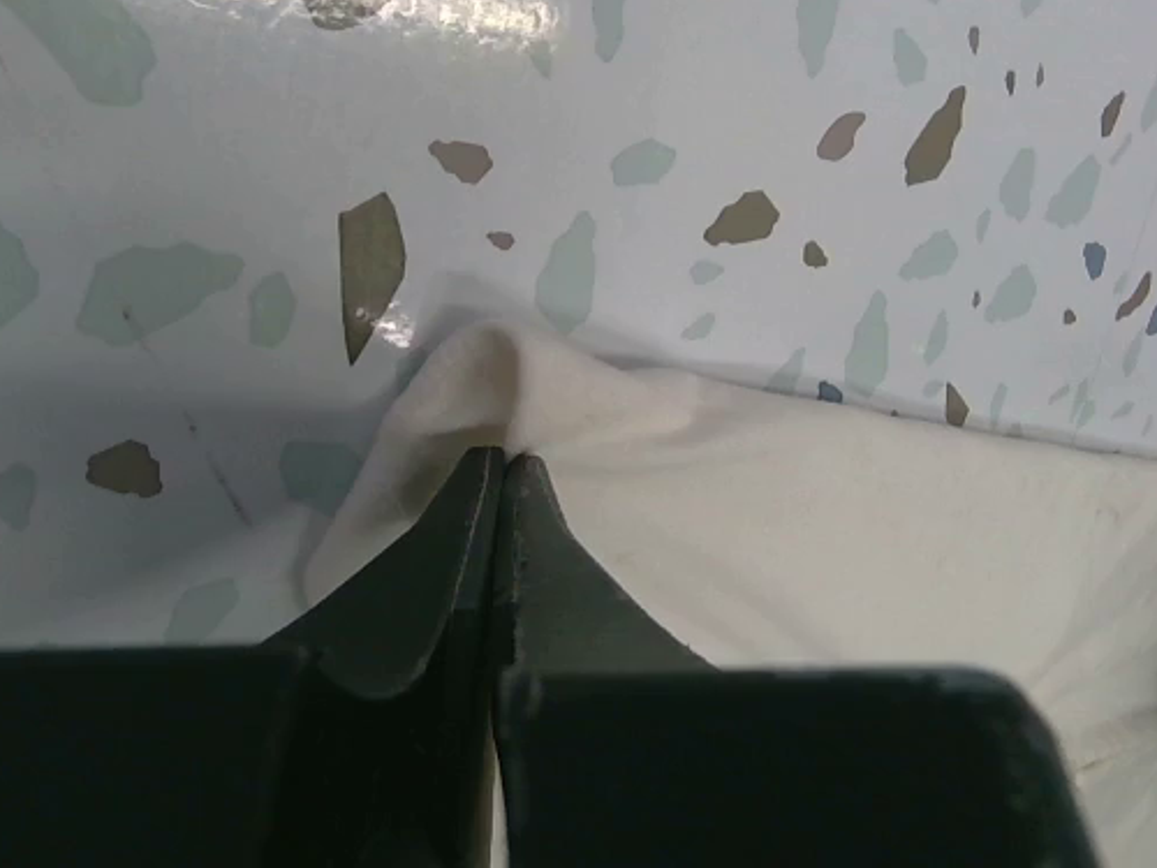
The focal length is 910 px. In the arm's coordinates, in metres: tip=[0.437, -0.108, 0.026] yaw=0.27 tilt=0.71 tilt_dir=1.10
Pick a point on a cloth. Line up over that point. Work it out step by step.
Cloth: pixel (787, 531)
Where the gripper would land: (476, 443)
Gap right in the image ≈ 0.080 m
Gap up in the image ≈ -0.044 m
Image right, in the arm's axes = (cos(yaw), sin(yaw)) = (cos(0.27), sin(0.27)) = (0.964, 0.267)
Image up, in the arm's axes = (-sin(yaw), cos(yaw)) = (-0.267, 0.964)
Move = gap right · image right + gap up · image up = 0.080 · (0.964, 0.267) + (-0.044) · (-0.267, 0.964) = (0.089, -0.021) m
New position = tip + move = (0.437, -0.108) + (0.089, -0.021) = (0.526, -0.129) m
Length of the move = √(0.089² + (-0.021)²) = 0.091 m
Already lined up (within 0.02 m)? 0.091 ≥ 0.02, so no
